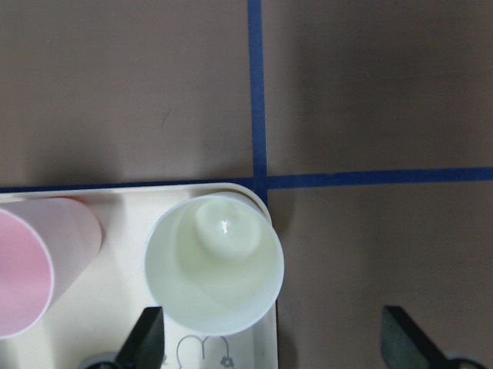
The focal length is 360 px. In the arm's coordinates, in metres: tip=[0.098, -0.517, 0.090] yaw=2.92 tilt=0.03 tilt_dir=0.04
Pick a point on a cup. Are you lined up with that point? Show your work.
Cup: at (214, 259)
Going straight down, the gripper lands at: (270, 250)
Gap right in the image: about -0.038 m
Gap up in the image: about -0.002 m
Image right, in the arm's axes = (cos(yaw), sin(yaw)) = (cos(2.92), sin(2.92)) = (-0.976, 0.220)
Image up, in the arm's axes = (-sin(yaw), cos(yaw)) = (-0.220, -0.976)
Move = gap right * image right + gap up * image up = -0.038 * (-0.976, 0.220) + (-0.002) * (-0.220, -0.976) = (0.038, -0.006) m
Target = tip + move = (0.098, -0.517) + (0.038, -0.006) = (0.136, -0.523) m
Distance to move = sqrt(0.038^2 + (-0.006)^2) = 0.038 m
Lined up (within 0.02 m)? 0.038 >= 0.02, so no
